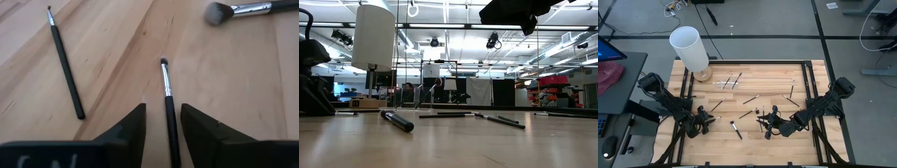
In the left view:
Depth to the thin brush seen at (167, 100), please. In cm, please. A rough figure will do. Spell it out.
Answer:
Ten centimetres.
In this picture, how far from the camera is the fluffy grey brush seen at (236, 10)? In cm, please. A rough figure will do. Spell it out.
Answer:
Fifteen centimetres.
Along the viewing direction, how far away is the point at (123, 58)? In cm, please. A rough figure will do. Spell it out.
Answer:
Twelve centimetres.
